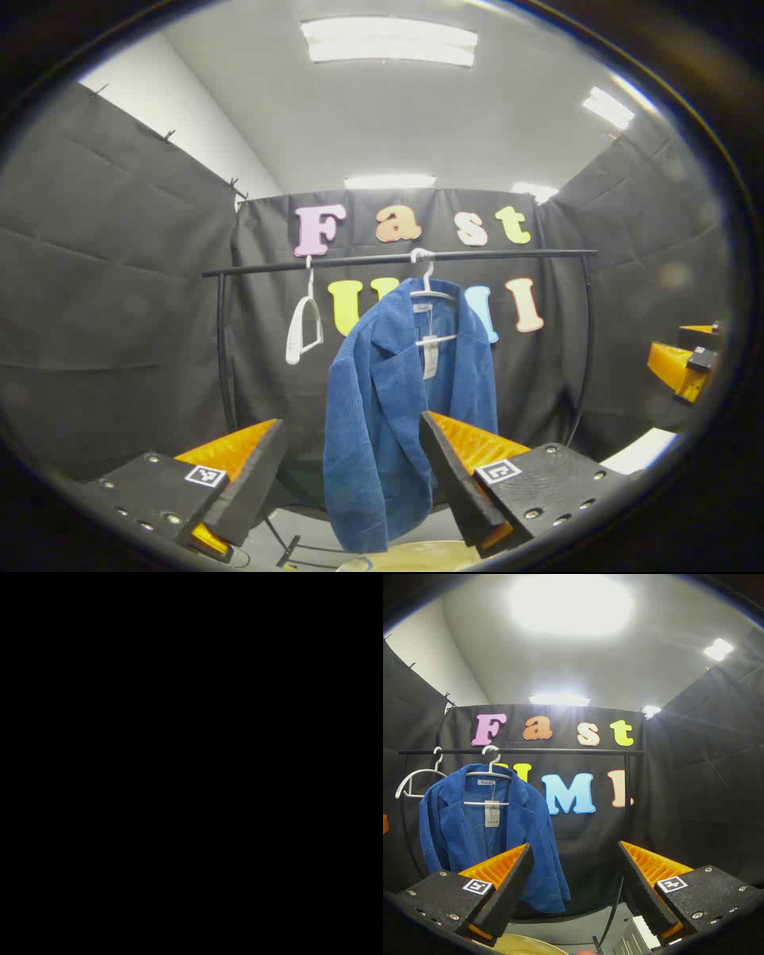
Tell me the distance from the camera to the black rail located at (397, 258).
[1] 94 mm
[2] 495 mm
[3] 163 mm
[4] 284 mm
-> [2] 495 mm
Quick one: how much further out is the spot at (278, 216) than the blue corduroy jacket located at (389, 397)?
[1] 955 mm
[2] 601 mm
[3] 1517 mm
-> [1] 955 mm
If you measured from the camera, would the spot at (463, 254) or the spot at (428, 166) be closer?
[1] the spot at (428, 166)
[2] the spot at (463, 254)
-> [2] the spot at (463, 254)
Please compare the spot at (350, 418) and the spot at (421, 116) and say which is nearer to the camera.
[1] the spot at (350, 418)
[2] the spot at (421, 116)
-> [1] the spot at (350, 418)
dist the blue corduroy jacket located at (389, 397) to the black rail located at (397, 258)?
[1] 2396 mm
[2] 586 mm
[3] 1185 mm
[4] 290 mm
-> [4] 290 mm
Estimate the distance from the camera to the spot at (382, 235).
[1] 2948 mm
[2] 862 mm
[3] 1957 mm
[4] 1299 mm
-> [4] 1299 mm
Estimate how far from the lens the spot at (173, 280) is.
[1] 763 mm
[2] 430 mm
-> [1] 763 mm
